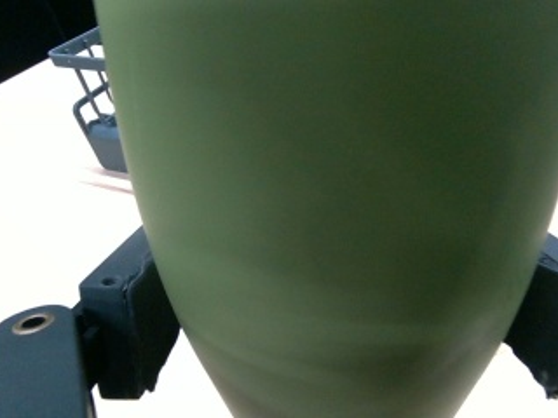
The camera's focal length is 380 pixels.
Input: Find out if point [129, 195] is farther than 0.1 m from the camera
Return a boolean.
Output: True
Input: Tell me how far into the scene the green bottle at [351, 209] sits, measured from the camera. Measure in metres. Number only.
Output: 0.047
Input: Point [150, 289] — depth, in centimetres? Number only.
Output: 7.5
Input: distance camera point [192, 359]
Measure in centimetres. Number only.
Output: 21.2
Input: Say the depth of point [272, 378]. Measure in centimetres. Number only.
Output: 6.7
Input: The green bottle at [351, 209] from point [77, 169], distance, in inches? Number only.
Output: 14.5
